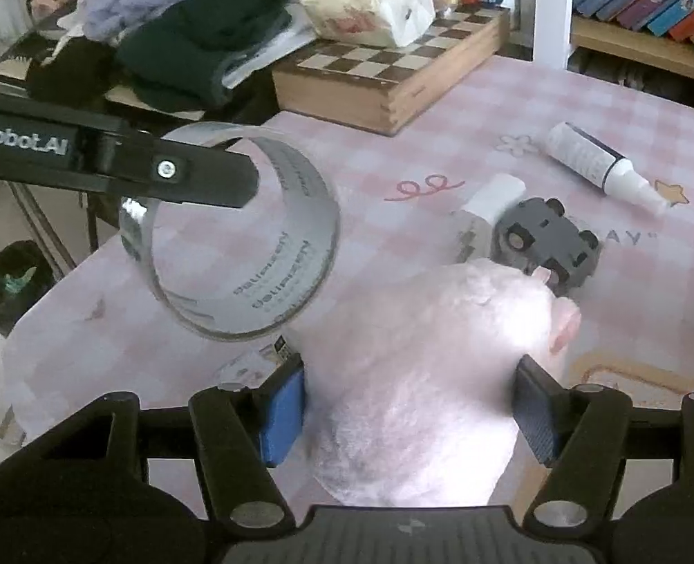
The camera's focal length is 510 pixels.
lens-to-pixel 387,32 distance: 18.3 inches
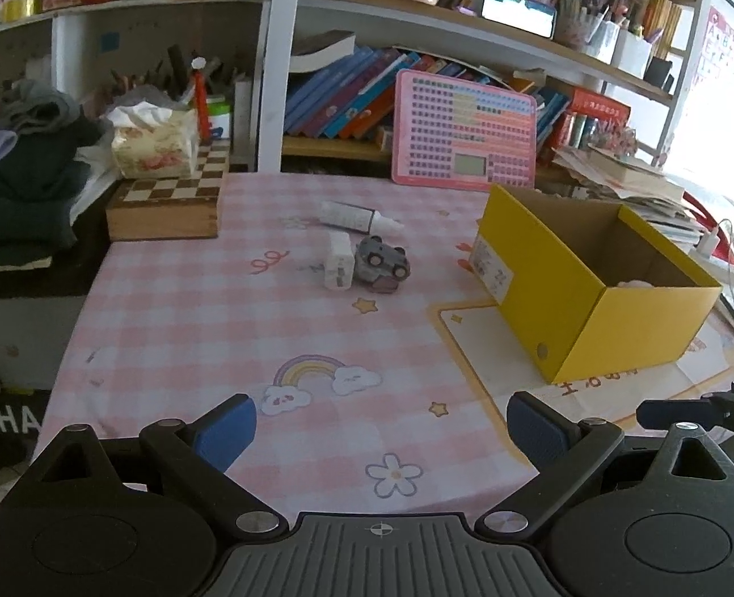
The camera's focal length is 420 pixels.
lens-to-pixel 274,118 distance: 25.3 inches
